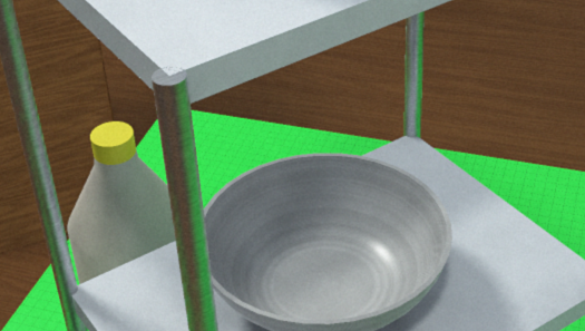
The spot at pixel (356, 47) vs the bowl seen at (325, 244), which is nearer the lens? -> The bowl seen at (325, 244)
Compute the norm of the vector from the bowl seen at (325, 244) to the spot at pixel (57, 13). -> 134.3 cm
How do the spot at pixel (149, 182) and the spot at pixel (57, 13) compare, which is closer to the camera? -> The spot at pixel (149, 182)
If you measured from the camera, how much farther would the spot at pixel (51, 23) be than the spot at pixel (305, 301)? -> 127.1 cm
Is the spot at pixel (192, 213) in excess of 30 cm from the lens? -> Yes
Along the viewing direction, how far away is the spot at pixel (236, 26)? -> 40.7 cm
